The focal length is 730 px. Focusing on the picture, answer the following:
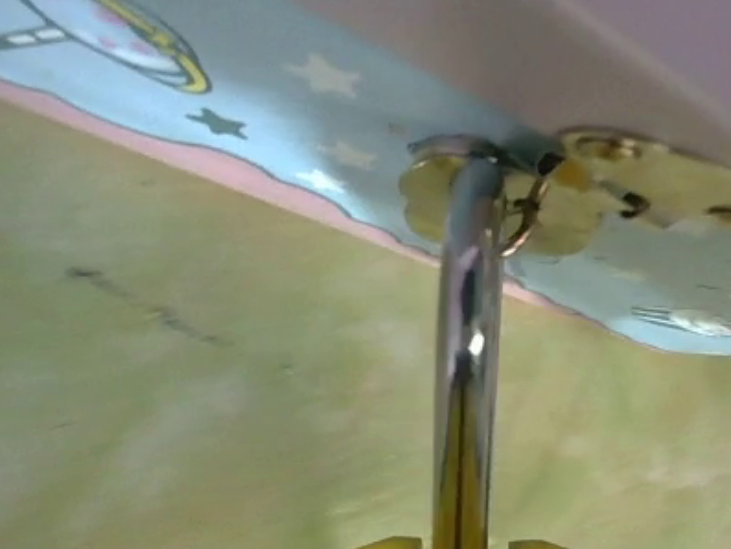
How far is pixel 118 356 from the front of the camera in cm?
9.9

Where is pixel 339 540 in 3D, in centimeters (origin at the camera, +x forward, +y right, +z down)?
(11.2, -0.4, 4.1)

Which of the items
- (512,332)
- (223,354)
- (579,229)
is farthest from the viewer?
(512,332)

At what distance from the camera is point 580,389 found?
135 millimetres

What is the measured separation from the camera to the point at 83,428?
0.096 meters

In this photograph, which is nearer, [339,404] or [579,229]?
[579,229]

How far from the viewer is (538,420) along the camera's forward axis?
13.0 centimetres

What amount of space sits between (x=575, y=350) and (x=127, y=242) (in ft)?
0.268

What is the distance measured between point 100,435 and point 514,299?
0.232 ft

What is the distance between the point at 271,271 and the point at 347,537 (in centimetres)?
4.3

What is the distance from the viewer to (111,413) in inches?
3.85

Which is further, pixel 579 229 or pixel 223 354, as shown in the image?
pixel 223 354

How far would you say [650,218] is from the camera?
7.1 cm

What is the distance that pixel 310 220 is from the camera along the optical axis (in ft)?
0.365

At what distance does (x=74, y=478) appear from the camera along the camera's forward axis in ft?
0.314

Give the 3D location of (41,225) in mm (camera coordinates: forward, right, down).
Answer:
(95, -40, -6)

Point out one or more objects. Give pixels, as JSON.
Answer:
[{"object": "light-blue cartoon tin", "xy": [142, 39]}, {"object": "padlock", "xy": [468, 398]}]

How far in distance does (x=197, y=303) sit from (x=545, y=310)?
63 mm
